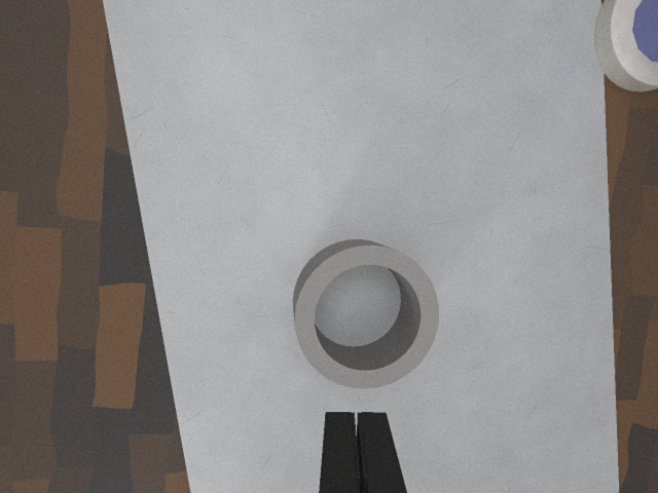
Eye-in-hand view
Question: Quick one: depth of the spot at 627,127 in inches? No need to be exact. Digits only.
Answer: 13

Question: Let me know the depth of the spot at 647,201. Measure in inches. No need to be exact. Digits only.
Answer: 14

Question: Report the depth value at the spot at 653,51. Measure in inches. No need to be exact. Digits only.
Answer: 12

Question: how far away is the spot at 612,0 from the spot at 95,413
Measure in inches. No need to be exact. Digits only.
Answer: 20

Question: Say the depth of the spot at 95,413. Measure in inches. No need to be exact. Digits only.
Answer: 12

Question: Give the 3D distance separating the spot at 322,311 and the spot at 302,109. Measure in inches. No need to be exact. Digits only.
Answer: 6

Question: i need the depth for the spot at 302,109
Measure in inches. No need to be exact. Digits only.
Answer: 12

